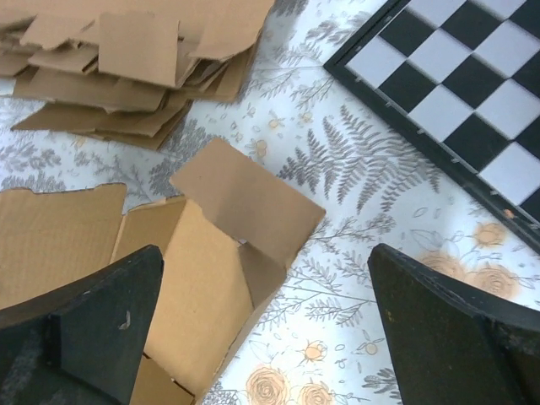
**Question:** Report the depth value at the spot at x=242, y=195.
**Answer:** The camera is 0.220 m from the spot at x=242, y=195.

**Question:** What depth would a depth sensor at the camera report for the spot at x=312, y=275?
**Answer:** Roughly 0.323 m from the viewpoint.

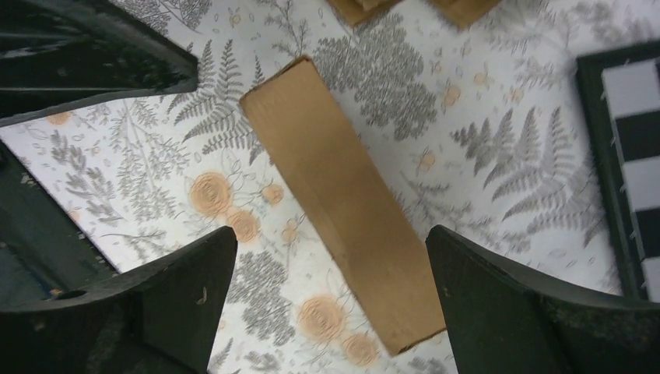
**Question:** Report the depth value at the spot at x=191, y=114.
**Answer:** The camera is 0.305 m from the spot at x=191, y=114.

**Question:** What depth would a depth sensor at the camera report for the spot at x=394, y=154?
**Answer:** Roughly 0.286 m from the viewpoint.

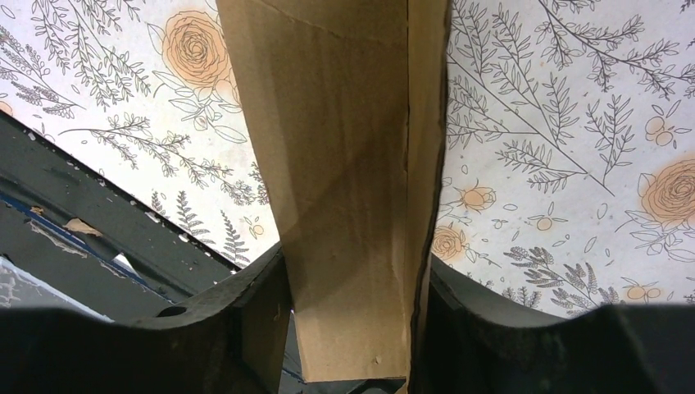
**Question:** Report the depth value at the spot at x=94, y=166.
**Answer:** The camera is 0.234 m from the spot at x=94, y=166.

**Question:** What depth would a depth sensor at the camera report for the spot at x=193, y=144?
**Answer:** Roughly 0.221 m from the viewpoint.

